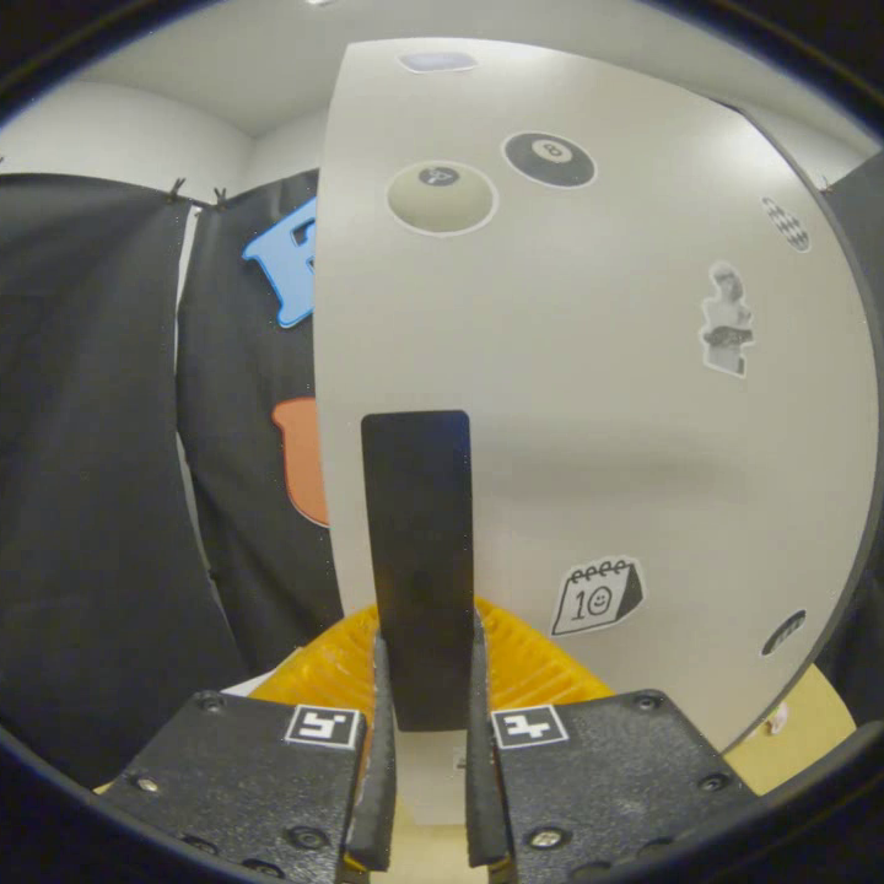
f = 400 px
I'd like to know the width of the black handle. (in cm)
3.0 centimeters.
